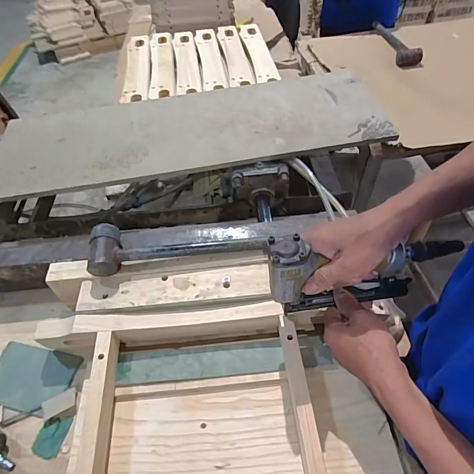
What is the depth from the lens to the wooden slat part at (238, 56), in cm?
106.5
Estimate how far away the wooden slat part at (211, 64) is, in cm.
106.9
